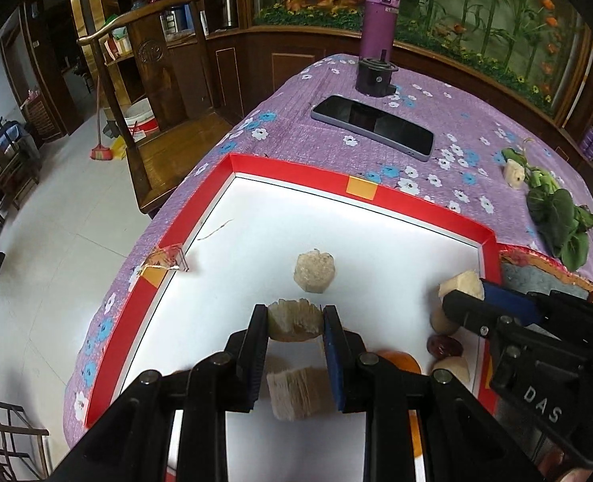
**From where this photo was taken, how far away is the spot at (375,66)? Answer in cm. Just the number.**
30.6

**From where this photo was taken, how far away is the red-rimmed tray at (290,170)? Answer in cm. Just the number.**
20.9

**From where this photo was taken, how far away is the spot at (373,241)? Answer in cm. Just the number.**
19.3

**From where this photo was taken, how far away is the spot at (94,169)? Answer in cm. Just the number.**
142.8

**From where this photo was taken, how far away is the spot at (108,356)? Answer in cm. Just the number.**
11.4

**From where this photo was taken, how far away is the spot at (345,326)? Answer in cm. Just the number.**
15.6

